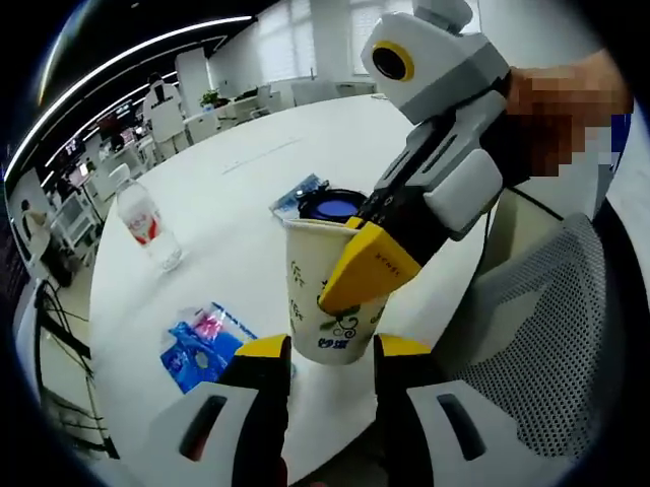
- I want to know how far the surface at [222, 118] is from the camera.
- Approx. 312.8 centimeters
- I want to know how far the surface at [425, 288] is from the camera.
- Approx. 22.6 centimeters
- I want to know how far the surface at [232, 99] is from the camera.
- Approx. 262.1 centimeters
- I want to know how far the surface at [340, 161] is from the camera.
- Approx. 46.3 centimeters
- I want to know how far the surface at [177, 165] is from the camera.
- Approx. 63.2 centimeters
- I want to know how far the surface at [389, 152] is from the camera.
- Approx. 48.8 centimeters
